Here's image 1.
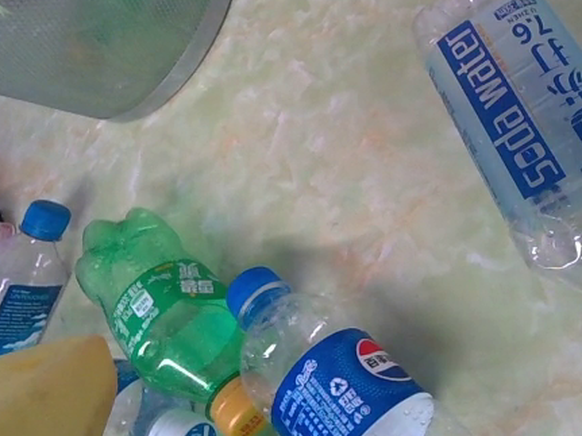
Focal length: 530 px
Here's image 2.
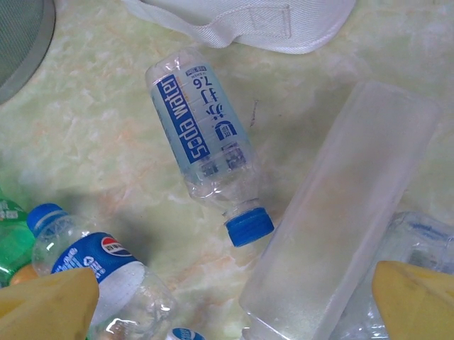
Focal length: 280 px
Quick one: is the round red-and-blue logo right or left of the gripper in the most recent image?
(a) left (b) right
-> (a)
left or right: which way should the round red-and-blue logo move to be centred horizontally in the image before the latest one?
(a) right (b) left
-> (b)
